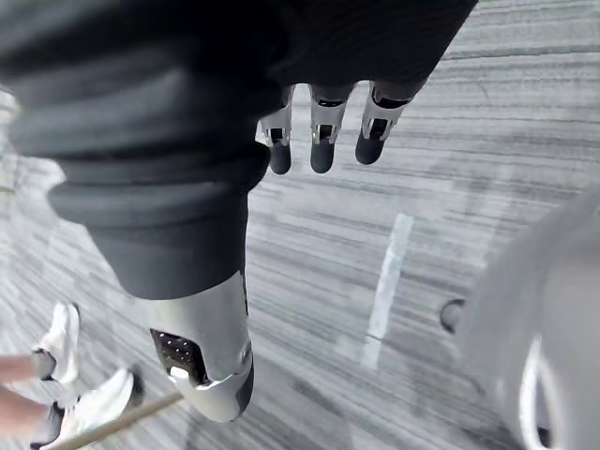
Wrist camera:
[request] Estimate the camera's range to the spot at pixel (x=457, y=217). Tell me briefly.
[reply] I'd say 51.0 cm.
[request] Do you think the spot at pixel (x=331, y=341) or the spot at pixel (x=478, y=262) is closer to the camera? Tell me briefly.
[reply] The nearer one is the spot at pixel (x=478, y=262).
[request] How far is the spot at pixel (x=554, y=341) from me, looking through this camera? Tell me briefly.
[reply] I'd say 15.2 cm.
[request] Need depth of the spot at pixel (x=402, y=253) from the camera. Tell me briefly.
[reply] I'd estimate 54.5 cm.
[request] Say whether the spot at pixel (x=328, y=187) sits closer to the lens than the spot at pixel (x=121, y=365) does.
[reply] Yes.
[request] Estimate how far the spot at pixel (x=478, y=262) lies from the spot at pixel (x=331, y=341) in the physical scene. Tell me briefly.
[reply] I get 31.0 cm.
